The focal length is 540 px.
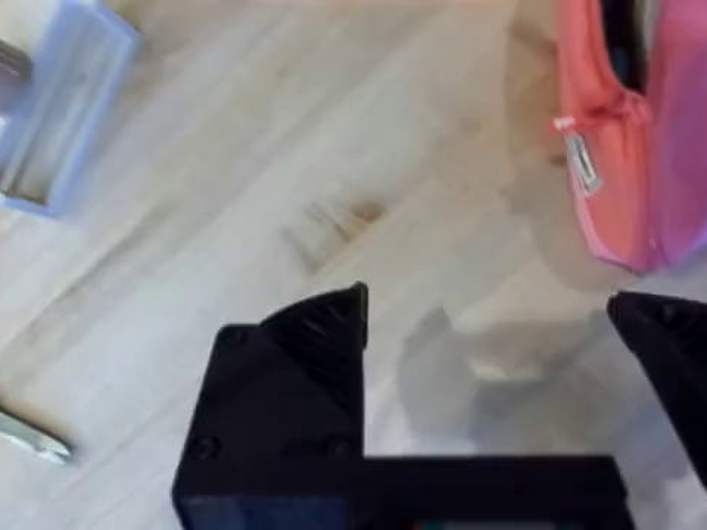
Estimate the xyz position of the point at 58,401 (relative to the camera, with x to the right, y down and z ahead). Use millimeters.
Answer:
(-242, 112, 447)

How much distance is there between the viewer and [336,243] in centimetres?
39.5

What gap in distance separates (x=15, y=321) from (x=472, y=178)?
1.334 ft

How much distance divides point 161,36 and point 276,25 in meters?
0.112

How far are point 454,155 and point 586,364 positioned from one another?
166mm

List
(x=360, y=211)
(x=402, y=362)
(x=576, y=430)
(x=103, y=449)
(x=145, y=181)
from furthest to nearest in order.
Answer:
(x=145, y=181)
(x=103, y=449)
(x=360, y=211)
(x=402, y=362)
(x=576, y=430)

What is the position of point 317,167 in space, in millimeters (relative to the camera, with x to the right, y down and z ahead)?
(-27, -75, 412)

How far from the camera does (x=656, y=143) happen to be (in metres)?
0.258

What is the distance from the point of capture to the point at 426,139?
389 mm

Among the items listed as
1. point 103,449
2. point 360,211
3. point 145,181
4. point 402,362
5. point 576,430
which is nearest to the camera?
point 576,430

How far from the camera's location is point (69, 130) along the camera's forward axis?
1.556 feet

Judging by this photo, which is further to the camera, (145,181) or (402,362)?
(145,181)

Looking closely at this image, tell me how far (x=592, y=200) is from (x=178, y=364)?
1.036ft

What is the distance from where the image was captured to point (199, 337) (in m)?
0.417

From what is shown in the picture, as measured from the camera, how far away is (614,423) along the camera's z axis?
31.8 cm

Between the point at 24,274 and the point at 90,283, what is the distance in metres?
0.074

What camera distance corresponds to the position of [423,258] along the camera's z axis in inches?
14.70

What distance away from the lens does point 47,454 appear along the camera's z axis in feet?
1.427

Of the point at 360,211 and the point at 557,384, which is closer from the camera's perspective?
the point at 557,384

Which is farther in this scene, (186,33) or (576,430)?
(186,33)

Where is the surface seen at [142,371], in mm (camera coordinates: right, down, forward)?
(-166, 84, 427)

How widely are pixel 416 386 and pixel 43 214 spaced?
353 millimetres

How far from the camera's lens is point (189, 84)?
0.463 m
